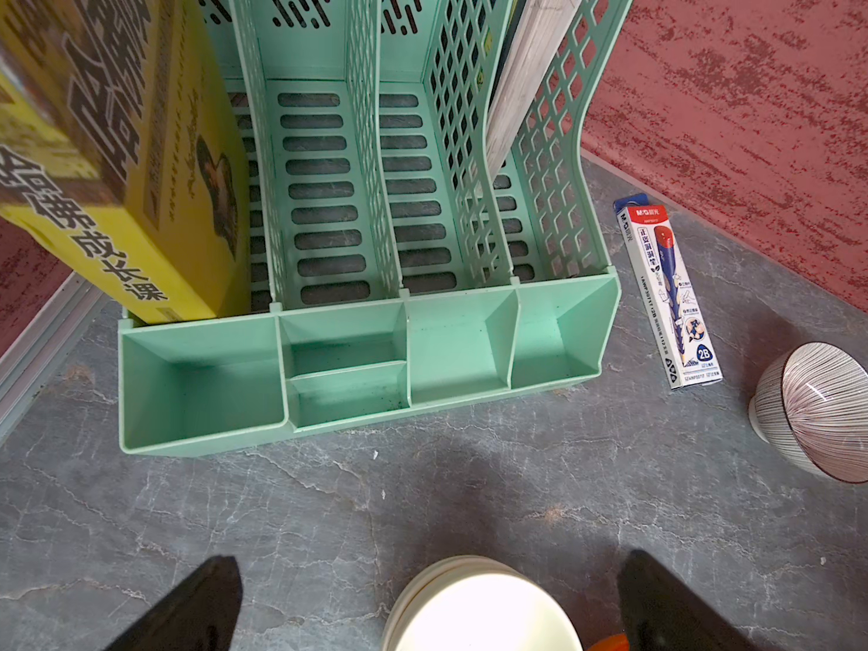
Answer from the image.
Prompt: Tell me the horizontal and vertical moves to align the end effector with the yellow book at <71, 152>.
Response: Left by 4.1 in / up by 3.3 in

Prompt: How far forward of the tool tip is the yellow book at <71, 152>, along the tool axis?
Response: 2.5 in

